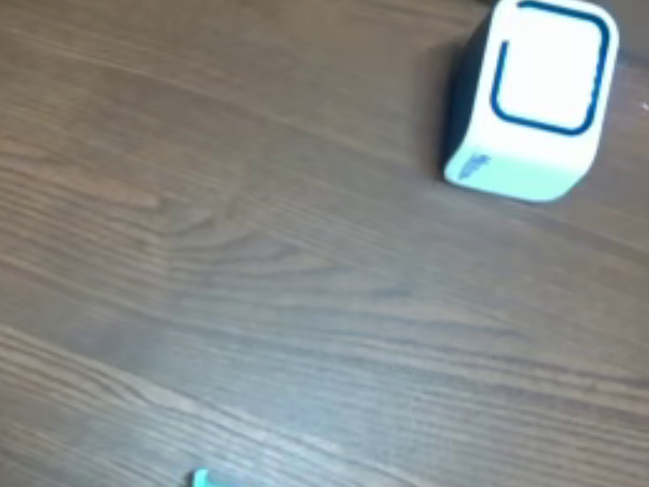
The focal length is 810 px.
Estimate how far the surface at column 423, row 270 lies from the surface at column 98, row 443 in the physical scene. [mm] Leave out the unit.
254
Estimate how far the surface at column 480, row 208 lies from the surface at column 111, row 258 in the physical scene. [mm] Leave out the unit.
272
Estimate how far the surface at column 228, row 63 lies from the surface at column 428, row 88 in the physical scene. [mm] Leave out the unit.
155
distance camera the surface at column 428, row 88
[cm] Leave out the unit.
64.4
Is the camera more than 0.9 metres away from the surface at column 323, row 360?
No.
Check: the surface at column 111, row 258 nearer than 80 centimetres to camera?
Yes.
